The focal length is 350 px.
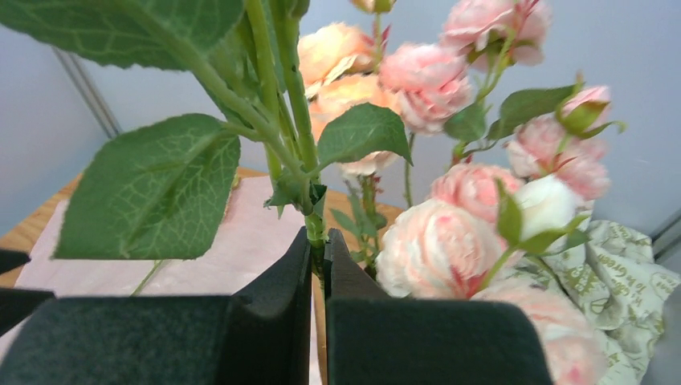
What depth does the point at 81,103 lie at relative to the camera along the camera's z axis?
0.820 meters

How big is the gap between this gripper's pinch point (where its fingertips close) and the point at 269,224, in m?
0.577

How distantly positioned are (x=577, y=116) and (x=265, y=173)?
685 millimetres

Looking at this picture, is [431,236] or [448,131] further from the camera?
[448,131]

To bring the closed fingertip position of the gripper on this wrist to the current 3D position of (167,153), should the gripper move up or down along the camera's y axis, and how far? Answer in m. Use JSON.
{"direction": "up", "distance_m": 0.027}

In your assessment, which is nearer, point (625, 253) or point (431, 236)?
point (431, 236)

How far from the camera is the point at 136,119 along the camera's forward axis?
0.853 meters

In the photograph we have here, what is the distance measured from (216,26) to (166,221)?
4.0 cm

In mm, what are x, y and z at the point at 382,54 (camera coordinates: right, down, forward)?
(34, -102, 259)

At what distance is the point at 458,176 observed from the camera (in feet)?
0.789

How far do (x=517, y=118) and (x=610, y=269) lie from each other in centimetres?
40.2

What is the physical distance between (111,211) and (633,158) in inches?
25.36

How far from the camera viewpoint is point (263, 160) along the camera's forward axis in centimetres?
79.0

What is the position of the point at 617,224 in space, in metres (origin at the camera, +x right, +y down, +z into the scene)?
(0.466, 0.058, 0.568)

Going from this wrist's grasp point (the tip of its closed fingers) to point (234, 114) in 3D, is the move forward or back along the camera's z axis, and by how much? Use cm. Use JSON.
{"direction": "back", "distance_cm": 7.4}

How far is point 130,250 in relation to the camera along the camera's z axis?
2.62 inches

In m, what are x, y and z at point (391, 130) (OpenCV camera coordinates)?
(0.018, -0.020, 0.117)

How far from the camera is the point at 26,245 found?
2.225 feet

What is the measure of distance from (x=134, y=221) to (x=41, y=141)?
0.935 meters

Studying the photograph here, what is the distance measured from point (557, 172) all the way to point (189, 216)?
0.753ft

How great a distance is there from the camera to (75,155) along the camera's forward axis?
2.751 ft

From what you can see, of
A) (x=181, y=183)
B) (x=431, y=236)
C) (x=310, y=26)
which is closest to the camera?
(x=181, y=183)

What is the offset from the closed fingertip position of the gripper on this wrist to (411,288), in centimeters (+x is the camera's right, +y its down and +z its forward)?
(4.8, 3.6, 4.6)

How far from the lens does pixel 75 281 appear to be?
0.625 meters

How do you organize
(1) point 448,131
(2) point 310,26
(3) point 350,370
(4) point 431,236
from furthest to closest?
1. (2) point 310,26
2. (1) point 448,131
3. (4) point 431,236
4. (3) point 350,370

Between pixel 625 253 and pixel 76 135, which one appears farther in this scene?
pixel 76 135

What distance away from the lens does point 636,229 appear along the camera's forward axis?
57.4cm
